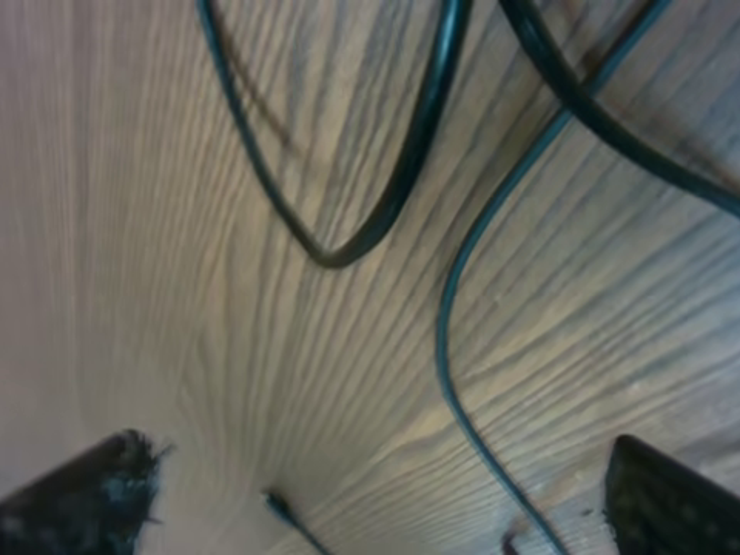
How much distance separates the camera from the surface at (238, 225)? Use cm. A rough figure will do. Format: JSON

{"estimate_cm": 22}

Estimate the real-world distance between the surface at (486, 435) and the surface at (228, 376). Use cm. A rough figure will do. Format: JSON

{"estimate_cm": 15}

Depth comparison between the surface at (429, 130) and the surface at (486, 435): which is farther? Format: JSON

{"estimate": "surface at (486, 435)"}

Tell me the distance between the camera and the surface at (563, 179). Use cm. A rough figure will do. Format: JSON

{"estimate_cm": 15}

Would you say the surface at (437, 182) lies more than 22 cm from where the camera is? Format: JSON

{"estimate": false}

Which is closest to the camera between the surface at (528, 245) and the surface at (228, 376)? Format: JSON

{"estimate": "surface at (528, 245)"}

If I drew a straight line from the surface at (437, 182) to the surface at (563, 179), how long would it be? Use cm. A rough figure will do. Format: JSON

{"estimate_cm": 4}

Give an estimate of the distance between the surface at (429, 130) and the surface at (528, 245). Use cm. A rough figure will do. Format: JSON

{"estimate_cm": 5}

